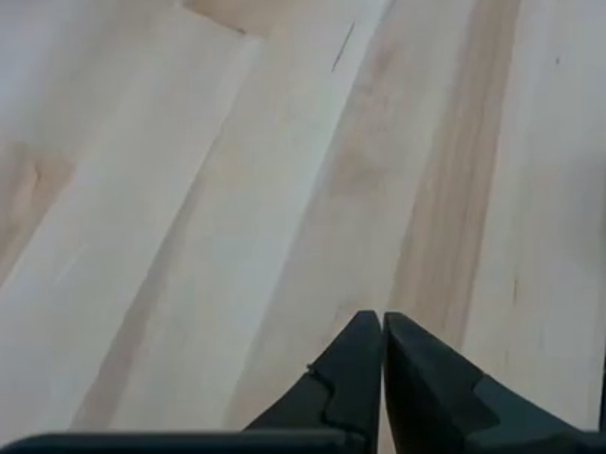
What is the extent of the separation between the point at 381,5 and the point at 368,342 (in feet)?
0.714

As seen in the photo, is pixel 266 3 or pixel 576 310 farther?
pixel 266 3

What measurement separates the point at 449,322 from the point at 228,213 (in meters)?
0.099

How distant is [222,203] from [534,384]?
0.478 ft

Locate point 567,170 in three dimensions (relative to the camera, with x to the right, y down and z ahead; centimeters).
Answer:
(13.0, -2.8, 23.0)

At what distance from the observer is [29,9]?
0.727 ft

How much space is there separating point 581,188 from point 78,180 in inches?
8.83

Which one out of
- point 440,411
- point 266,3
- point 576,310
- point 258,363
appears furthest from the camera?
point 266,3

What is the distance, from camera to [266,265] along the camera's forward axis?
19.1 cm

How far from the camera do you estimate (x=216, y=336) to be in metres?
0.179

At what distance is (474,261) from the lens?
8.04 inches

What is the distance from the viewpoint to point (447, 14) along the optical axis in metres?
0.258

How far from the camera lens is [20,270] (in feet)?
0.586

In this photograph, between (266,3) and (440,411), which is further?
(266,3)

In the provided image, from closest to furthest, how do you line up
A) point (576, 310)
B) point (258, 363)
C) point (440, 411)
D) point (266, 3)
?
point (440, 411) → point (258, 363) → point (576, 310) → point (266, 3)

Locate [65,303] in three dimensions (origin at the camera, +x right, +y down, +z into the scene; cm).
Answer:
(-8.4, 2.7, 17.6)

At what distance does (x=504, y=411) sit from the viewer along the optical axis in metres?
0.060

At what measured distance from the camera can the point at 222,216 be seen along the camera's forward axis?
0.197 meters

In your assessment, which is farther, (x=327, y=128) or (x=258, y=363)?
(x=327, y=128)

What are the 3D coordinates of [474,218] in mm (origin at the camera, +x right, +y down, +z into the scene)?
(77, -4, 213)

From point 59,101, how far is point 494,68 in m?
0.205

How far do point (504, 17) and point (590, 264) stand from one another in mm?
144

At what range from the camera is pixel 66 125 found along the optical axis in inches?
7.99
